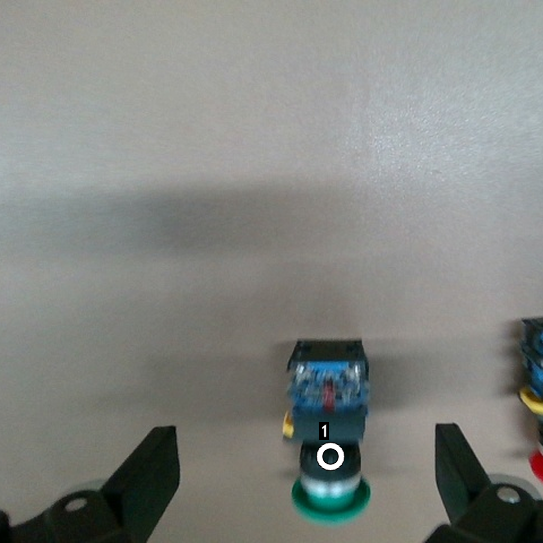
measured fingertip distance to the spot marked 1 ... 1.7 inches
